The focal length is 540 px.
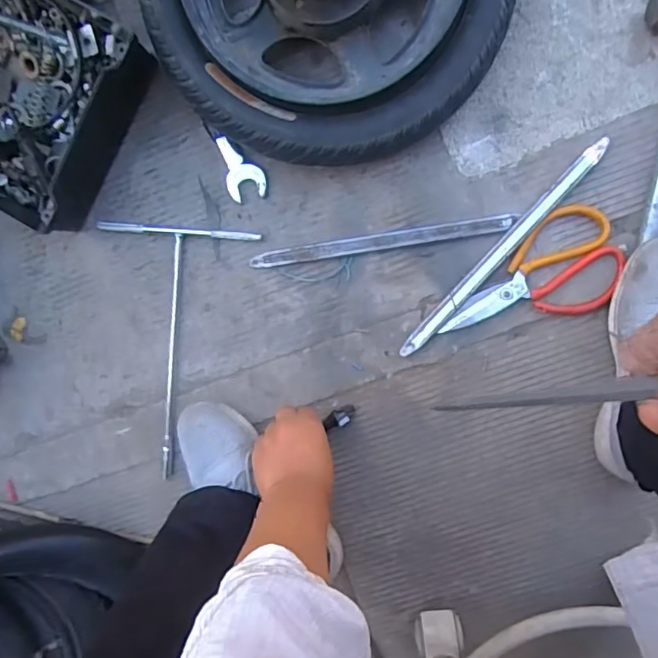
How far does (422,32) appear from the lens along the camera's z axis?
51.3 centimetres

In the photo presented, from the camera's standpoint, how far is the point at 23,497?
64.9 centimetres

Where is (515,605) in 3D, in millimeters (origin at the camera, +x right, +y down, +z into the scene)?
(212, 315, 615)

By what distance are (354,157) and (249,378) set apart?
0.266 metres

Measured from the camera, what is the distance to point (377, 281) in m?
0.587

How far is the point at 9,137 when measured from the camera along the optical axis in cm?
55.5

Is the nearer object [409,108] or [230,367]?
[409,108]

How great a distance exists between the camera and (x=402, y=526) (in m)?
0.618

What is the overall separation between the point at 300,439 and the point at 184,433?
14.1 cm

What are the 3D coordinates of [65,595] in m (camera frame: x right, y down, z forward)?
(-0.298, 0.301, 0.610)

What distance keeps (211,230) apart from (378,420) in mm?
281

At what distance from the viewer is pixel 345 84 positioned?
528 mm

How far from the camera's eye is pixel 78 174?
0.576 meters

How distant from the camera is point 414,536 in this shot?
61.7 cm

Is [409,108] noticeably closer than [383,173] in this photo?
Yes

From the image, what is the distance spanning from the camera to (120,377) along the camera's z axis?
62.7 cm

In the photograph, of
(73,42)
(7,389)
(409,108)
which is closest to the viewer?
(409,108)

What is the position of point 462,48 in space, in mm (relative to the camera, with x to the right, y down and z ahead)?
(123, -259, 497)

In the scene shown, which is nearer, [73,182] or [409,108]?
[409,108]

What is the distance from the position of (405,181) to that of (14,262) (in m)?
0.459

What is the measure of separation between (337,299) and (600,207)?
0.289 meters

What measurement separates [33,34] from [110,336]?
13.18 inches

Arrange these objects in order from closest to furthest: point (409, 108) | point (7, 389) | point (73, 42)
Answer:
1. point (409, 108)
2. point (73, 42)
3. point (7, 389)
